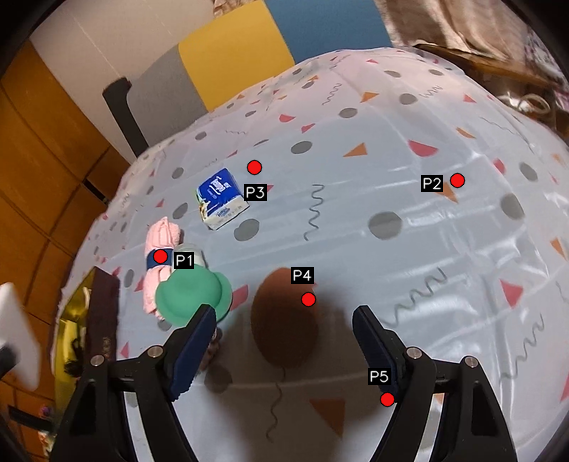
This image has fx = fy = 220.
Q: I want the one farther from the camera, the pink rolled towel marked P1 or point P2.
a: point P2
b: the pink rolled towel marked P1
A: b: the pink rolled towel marked P1
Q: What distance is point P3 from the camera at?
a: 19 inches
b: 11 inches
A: b: 11 inches
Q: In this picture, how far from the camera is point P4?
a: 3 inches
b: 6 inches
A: b: 6 inches
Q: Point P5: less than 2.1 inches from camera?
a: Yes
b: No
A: b: No
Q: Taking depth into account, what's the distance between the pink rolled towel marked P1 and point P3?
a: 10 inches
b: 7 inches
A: b: 7 inches
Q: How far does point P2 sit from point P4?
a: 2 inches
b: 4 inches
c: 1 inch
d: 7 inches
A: d: 7 inches
